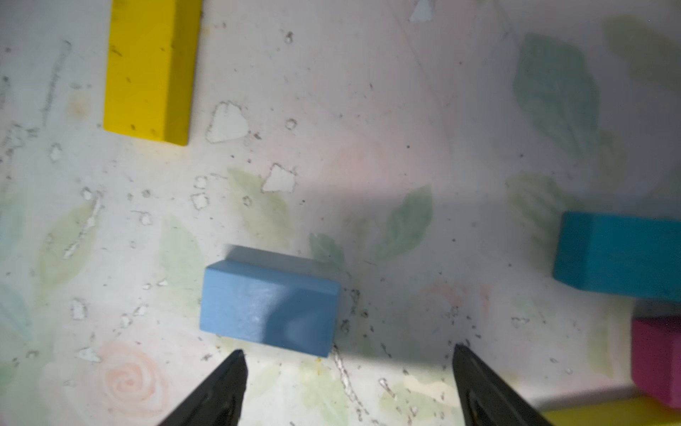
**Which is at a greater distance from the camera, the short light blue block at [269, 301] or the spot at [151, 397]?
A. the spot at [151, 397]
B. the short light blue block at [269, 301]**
A.

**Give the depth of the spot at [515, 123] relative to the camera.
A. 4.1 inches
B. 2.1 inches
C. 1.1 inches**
A.

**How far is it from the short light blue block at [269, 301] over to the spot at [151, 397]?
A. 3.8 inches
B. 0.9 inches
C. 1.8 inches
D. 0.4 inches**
A.

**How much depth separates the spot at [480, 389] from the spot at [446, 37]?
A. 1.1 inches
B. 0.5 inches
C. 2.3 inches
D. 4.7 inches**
A.

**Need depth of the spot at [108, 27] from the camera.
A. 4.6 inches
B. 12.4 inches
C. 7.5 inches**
A.

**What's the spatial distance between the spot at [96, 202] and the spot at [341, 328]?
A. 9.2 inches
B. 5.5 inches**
B.

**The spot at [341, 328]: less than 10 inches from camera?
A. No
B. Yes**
B.

